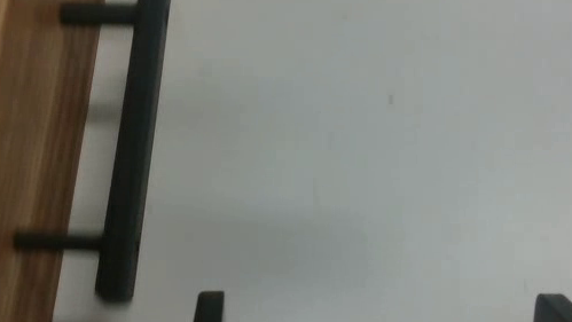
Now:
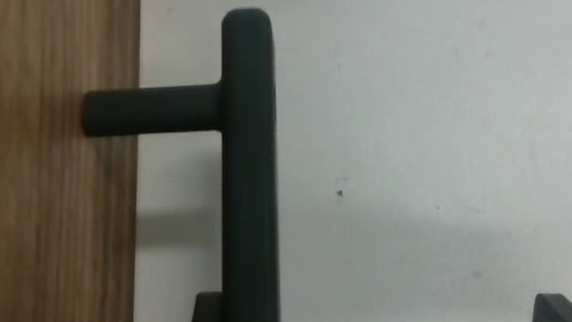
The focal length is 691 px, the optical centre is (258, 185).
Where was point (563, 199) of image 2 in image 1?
[530, 110]
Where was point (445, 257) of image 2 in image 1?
[456, 138]
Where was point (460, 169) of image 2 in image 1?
[467, 90]
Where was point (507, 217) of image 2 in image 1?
[495, 118]
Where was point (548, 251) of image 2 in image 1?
[520, 138]
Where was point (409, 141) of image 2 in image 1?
[436, 73]
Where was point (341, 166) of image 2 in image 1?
[393, 84]
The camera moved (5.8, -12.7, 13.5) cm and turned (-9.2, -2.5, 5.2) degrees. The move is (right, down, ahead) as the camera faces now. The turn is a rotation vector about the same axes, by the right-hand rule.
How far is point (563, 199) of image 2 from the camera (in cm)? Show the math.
In image 1: (530, 110)
Lens distortion: small
Without the rotation = (530, 110) rotated by (9.2, 2.5, -5.2) degrees = (562, -35)
Shift in y = -35 − 199 = -234 px
Pixels from centre = -35 − 185 = -220 px
Depth = (focal length × move down − pixels from centre × move ahead) ÷ shift = (691 × (-12.7) − (-220) × 13.5) ÷ (-234) = (-8775.7 − (-2970)) ÷ (-234) = -5805.7 ÷ (-234) = 24.8 cm
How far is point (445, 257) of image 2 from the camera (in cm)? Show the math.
In image 1: (456, 138)
Lens distortion: small
Without the rotation = (456, 138) rotated by (9.2, 2.5, -5.2) degrees = (484, 3)
Shift in y = 3 − 257 = -254 px
Pixels from centre = 3 − 185 = -182 px
Depth = (focal length × move down − pixels from centre × move ahead) ÷ shift = (691 × (-12.7) − (-182) × 13.5) ÷ (-254) = (-8775.7 − (-2457)) ÷ (-254) = -6318.7 ÷ (-254) = 24.9 cm
